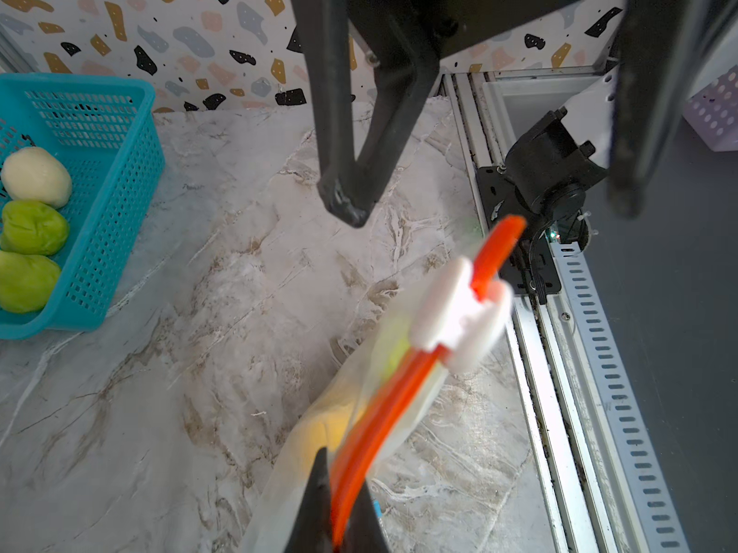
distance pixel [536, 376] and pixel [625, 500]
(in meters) 0.135 metres
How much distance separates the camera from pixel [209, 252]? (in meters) It's about 0.430 metres away.
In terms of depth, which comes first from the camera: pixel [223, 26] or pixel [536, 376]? Going with pixel [536, 376].
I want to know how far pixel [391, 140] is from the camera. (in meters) 0.109 metres.
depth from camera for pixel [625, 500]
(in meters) I'd say 0.347 metres.
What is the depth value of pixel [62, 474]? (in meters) Roughly 0.307 metres.
